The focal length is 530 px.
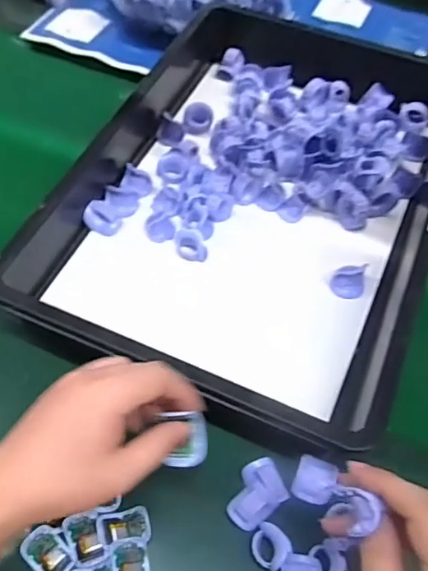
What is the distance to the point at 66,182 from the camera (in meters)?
0.554

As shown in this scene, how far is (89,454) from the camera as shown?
30.8 cm

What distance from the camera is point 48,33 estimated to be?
854mm

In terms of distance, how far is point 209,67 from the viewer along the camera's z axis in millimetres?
812

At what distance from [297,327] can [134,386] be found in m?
0.280

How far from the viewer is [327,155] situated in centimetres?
69.3

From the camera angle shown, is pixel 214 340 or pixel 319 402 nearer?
pixel 319 402

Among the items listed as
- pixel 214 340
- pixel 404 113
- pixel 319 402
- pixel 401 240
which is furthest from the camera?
pixel 404 113

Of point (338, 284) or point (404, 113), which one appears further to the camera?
point (404, 113)

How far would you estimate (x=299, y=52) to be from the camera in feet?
2.705

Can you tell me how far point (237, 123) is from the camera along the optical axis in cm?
71.4

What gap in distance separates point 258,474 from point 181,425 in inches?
4.25

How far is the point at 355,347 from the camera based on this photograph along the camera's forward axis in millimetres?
552

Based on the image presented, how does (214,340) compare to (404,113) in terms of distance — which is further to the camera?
(404,113)

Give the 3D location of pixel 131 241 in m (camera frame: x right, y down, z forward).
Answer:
(-0.099, -0.044, 0.607)

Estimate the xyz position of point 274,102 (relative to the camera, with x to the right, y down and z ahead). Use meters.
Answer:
(0.069, -0.231, 0.766)

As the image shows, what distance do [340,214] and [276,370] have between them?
212 mm

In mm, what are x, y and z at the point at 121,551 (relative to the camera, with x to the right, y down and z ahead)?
(-76, 216, 394)

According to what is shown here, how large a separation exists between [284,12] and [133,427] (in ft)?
2.465

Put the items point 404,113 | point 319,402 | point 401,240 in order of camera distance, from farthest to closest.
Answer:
point 404,113
point 401,240
point 319,402

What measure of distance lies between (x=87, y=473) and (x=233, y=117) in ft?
1.752

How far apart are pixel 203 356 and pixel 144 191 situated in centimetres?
21.9

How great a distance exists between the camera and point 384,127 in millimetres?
730
